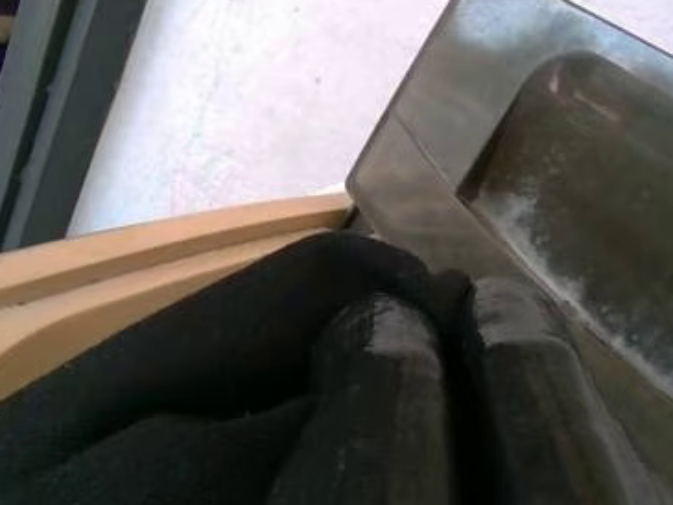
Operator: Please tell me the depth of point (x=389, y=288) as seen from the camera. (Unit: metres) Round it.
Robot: Looking through the camera, point (x=389, y=288) is about 0.10 m away.
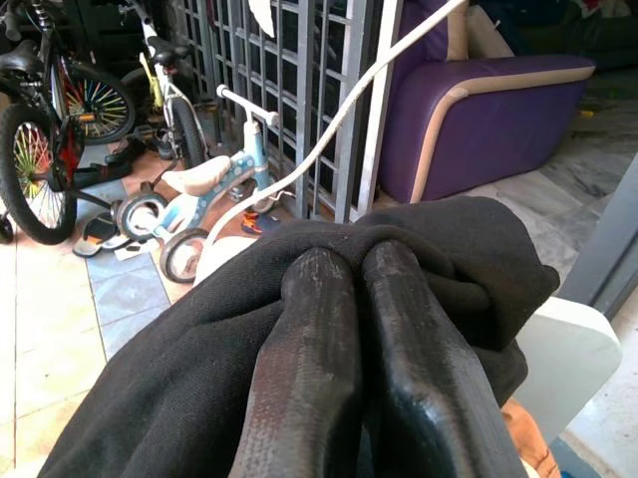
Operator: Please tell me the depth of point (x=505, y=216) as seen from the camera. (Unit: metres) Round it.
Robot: Looking through the camera, point (x=505, y=216) is about 0.15 m away.
